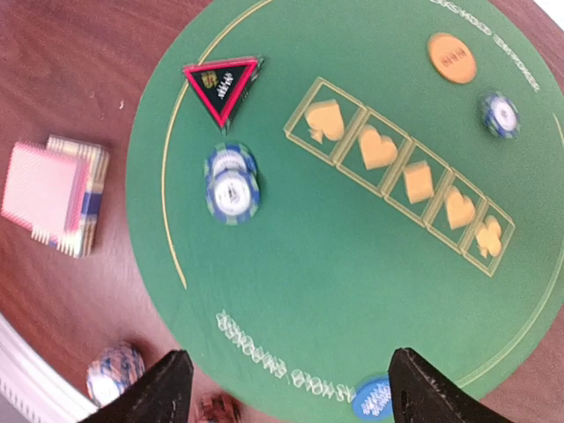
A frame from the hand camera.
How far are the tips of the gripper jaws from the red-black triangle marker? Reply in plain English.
The gap between the jaw tips and the red-black triangle marker is about 0.201 m.
